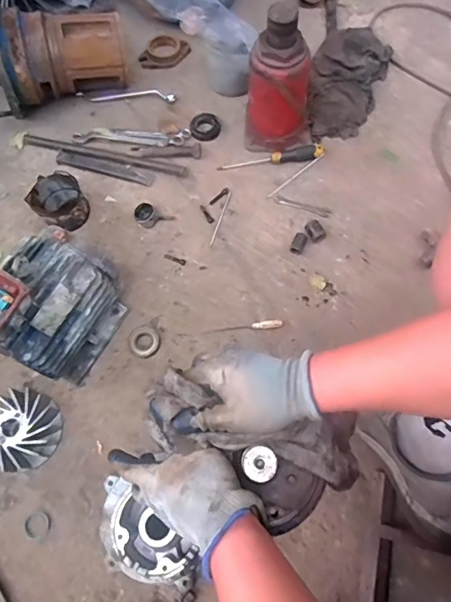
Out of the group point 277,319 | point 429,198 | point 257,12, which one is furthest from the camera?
point 257,12

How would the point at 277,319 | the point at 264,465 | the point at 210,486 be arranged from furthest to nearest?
the point at 277,319 > the point at 210,486 > the point at 264,465

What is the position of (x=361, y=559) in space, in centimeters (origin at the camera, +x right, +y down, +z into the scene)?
(21.4, 40.6, 72.0)

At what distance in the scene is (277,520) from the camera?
0.472 metres

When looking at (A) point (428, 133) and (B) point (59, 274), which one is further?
(A) point (428, 133)

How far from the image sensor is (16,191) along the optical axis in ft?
3.395

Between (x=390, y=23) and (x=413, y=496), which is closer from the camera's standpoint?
(x=413, y=496)

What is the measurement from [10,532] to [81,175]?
2.357ft

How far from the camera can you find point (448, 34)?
116.3cm

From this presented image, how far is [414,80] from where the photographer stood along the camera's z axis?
44.00 inches

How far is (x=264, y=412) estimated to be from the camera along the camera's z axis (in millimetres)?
437

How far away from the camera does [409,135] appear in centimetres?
103.2

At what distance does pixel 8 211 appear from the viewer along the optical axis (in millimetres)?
1021

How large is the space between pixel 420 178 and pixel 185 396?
797 mm

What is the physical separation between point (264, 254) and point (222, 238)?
9.3 centimetres

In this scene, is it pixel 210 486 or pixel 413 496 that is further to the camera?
pixel 413 496

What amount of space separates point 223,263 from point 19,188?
0.506 meters

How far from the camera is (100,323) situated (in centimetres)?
87.2

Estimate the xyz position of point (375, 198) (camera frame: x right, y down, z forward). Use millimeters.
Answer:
(317, -217, 971)

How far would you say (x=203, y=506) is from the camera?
0.419m

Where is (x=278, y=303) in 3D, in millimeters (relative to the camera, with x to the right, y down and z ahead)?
(103, 4, 883)

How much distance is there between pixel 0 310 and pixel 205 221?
1.469 feet

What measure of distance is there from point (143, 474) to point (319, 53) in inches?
42.23
